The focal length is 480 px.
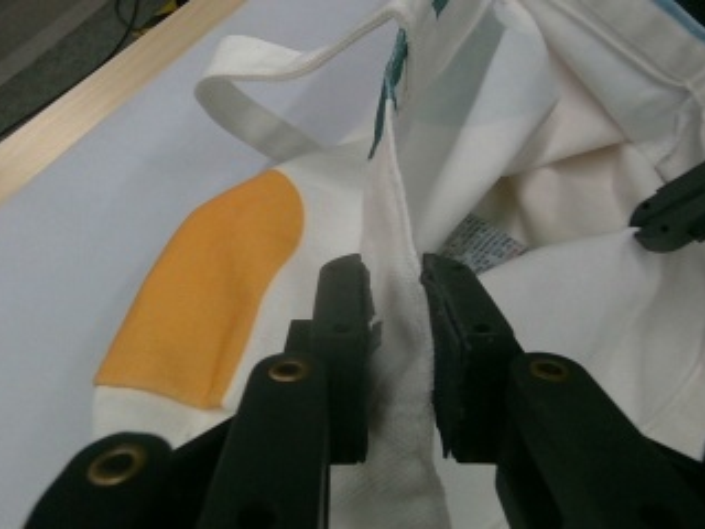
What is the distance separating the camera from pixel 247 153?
0.316 metres

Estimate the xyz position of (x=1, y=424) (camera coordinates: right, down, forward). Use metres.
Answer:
(-0.176, 0.080, 0.235)

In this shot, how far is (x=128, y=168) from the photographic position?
313 millimetres

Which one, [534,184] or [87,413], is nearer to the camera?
[87,413]

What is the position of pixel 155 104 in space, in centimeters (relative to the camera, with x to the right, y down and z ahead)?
(-14.2, -11.5, 34.2)

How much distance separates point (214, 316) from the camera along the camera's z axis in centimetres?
18.9

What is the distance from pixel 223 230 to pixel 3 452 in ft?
0.525

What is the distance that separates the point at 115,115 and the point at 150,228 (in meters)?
0.108

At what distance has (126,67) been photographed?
38.5cm

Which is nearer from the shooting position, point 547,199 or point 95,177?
point 547,199

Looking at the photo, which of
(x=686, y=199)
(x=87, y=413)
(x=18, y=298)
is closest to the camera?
(x=686, y=199)

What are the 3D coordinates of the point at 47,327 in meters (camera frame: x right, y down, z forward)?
(-0.168, 0.035, 0.260)

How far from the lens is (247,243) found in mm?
198

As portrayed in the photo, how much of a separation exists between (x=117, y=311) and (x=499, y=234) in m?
0.214

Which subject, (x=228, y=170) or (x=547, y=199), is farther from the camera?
(x=228, y=170)

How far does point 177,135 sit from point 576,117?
0.250m

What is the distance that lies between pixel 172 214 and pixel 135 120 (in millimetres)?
93

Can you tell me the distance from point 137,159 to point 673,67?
0.308 meters

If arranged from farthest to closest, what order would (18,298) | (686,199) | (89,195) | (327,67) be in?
(327,67) → (89,195) → (18,298) → (686,199)

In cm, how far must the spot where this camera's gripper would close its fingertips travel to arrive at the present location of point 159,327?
11.1

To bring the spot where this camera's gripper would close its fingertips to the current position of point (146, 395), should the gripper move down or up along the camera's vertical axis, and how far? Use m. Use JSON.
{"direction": "down", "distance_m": 0.041}

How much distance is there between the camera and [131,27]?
4.701 feet

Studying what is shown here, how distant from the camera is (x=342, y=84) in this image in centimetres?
34.2

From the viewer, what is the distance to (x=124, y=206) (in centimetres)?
29.9

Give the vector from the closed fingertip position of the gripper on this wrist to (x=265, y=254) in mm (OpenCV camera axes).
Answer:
(-44, -12, 84)

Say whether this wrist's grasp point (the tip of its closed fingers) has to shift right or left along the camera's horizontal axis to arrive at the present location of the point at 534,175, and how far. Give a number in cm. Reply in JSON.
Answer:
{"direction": "right", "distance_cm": 9.6}

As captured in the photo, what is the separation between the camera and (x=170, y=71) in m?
0.360
